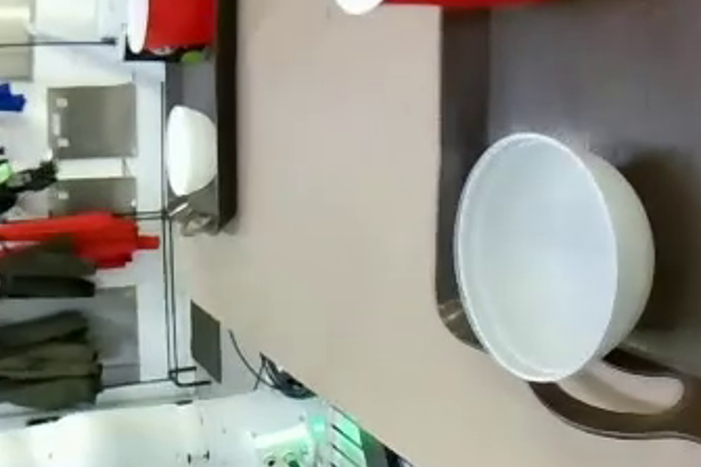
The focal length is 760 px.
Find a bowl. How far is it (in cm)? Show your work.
Position in the image: (557, 256)
Edges: (553, 139), (553, 382)
Size in the image = 382 - 139 = 243 px
True size ≈ 11.2 cm
Distance from the camera = focal length * true size / size in the image = 760 * 11.2 / 243 = 35.0 cm
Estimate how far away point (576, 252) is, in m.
0.368
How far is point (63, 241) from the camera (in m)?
3.640
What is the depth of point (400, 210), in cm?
55.4
